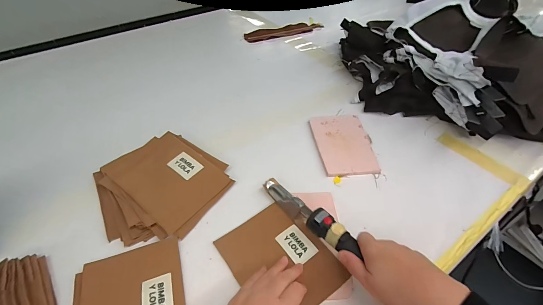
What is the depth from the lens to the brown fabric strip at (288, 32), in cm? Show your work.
Edges: (243, 38), (320, 24)
Physical size parallel to the image plane ≈ 29.9 cm
Size in pixels = sqrt((320 - 243)^2 + (38 - 24)^2) = 78 px
Focal length ≈ 280 px
Distance = focal length * physical size / size in pixels = 280 * 29.9 / 78 = 107.3 cm
